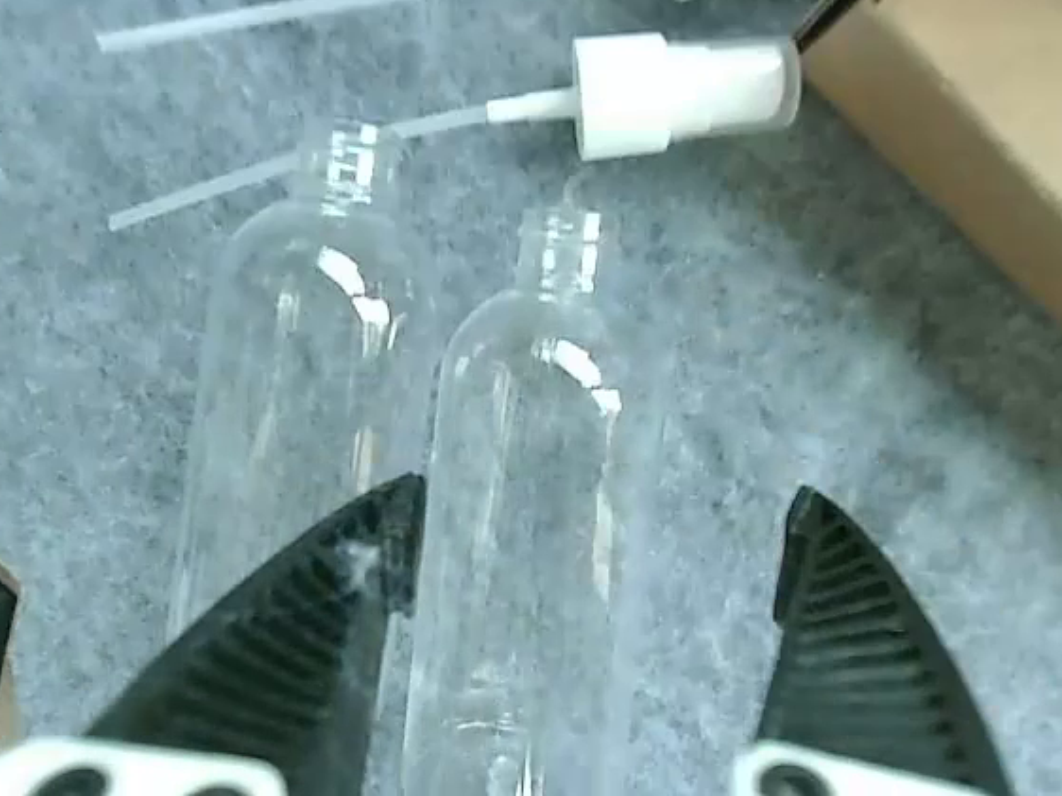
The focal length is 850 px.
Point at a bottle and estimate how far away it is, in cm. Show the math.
Pixel: (316, 362)
Edge pixels: (201, 372), (428, 399)
Apparent span = sqrt((428 - 201)**2 + (399 - 372)**2) = 229 px
True span ~ 4.8 cm
Depth = focal length * true span / apparent span = 850 * 4.8 / 229 = 17.8 cm
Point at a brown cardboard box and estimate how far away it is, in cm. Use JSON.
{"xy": [979, 19], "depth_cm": 16.7}
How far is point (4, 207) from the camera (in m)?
0.180
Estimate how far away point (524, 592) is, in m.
0.178
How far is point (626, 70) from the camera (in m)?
0.155
